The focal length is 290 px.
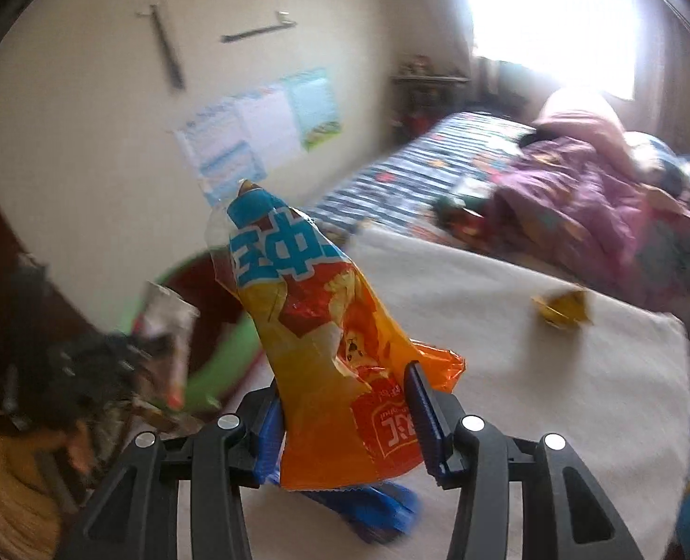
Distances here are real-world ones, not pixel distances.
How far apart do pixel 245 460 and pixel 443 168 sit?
1.349 meters

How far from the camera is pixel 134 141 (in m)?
0.998

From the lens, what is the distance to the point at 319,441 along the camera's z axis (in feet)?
0.303

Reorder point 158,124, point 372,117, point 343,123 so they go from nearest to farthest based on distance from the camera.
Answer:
1. point 158,124
2. point 343,123
3. point 372,117

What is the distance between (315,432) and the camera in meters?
0.093

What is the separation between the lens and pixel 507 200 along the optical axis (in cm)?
74.2

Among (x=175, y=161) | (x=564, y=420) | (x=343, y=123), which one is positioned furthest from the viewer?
(x=343, y=123)

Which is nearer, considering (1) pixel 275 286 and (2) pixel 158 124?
(1) pixel 275 286

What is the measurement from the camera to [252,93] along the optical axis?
4.534 ft

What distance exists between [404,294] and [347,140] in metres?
2.149

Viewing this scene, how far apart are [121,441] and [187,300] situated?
0.737m

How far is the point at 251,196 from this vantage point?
0.340ft

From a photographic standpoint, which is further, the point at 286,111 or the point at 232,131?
the point at 286,111

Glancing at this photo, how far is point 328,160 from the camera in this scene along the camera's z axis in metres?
2.087

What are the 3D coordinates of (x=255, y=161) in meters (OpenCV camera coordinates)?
(-0.549, -0.735, 1.608)

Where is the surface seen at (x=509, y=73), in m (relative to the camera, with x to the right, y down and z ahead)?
(1.392, -1.823, 1.710)

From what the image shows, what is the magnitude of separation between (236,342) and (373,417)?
0.633ft

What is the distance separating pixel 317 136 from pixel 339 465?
84.19 inches

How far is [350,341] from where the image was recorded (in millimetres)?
112

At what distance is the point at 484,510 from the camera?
40mm

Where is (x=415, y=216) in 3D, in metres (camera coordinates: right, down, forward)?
(0.245, -0.224, 0.974)

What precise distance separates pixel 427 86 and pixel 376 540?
9.812 feet

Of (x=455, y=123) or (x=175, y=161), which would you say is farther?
(x=455, y=123)
